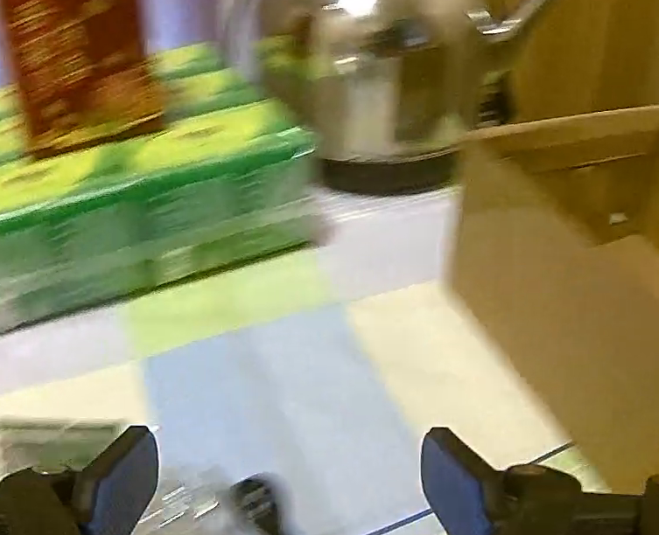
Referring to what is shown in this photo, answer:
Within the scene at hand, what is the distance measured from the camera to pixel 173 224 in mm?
432

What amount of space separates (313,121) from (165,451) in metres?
0.311

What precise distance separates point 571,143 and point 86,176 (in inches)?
13.12

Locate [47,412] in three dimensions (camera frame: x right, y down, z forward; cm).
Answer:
(-17.3, 8.9, 36.9)

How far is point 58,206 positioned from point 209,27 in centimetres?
109.0

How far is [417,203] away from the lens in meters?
0.566

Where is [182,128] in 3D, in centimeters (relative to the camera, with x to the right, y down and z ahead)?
(-10.7, -10.3, 46.6)

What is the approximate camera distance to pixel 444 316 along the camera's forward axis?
0.452 metres

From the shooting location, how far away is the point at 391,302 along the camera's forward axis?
1.521ft

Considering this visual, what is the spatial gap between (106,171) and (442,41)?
304 mm

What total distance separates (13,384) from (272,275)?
0.660 ft

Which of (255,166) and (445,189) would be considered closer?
(255,166)

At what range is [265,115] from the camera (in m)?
0.483

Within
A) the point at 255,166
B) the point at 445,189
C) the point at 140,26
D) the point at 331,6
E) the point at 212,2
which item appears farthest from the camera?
the point at 212,2

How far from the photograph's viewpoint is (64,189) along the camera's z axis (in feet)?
1.308

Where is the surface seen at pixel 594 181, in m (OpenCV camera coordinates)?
(0.202, -0.066, 0.466)

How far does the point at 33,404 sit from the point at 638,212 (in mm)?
493

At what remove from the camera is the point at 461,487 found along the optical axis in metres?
0.112

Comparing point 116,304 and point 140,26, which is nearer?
point 140,26

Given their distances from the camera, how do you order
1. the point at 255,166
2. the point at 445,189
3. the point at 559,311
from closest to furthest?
the point at 559,311 → the point at 255,166 → the point at 445,189

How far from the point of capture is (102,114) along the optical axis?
42.5cm

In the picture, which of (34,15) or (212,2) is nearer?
(34,15)

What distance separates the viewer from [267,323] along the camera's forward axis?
1.447 feet
